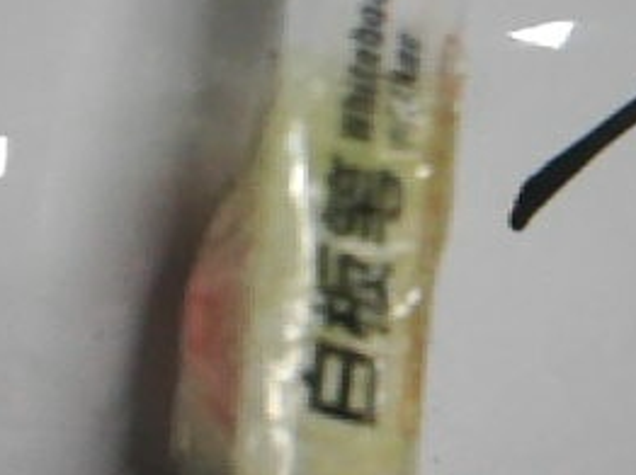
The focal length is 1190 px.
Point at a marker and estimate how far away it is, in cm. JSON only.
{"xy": [309, 292], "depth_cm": 9.3}
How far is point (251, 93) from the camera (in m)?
0.112
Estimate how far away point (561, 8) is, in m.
0.133
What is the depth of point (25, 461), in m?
0.108
